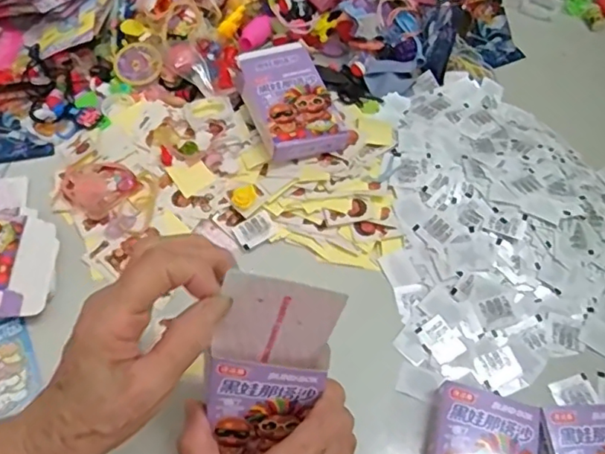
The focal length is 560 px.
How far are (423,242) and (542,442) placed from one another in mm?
166

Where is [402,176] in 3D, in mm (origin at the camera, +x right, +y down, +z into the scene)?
(85, -43, 474)

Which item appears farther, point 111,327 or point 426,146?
point 426,146

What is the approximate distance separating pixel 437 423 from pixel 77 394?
0.757ft

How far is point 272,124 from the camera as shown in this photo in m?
0.463

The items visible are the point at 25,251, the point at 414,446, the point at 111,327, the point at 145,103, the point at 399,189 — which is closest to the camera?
the point at 111,327

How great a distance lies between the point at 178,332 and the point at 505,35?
50.8cm

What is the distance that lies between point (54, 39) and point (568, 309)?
52.9cm

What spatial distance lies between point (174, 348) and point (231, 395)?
6.3cm

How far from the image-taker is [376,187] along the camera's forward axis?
1.552 ft

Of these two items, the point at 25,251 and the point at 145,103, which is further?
the point at 145,103

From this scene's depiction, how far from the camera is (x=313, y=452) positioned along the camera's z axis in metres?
0.295

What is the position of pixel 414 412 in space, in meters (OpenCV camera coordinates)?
(0.080, 0.131, 0.393)

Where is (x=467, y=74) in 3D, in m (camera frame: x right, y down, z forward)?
(0.162, -0.150, 0.544)

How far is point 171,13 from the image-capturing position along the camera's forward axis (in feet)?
1.807

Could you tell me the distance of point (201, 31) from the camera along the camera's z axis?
56.3 cm

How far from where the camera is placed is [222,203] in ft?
1.531

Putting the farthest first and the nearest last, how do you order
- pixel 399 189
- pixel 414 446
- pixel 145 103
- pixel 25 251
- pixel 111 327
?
pixel 145 103
pixel 399 189
pixel 25 251
pixel 414 446
pixel 111 327

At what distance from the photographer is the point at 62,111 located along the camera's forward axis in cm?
51.2

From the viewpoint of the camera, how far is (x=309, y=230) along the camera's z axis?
0.459m

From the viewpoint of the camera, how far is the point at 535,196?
44.9cm

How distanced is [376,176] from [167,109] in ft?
0.661
